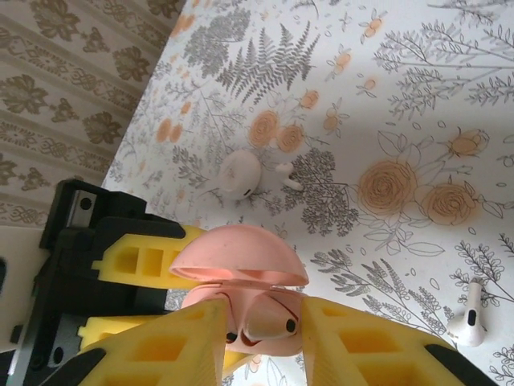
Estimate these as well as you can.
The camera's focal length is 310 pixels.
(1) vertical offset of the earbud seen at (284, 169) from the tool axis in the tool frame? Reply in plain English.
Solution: Move 1 inch down.
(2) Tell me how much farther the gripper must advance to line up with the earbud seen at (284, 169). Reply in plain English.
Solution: 7 inches from the fingertips.
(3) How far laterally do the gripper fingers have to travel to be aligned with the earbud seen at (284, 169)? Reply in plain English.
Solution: 1 inch right or so.
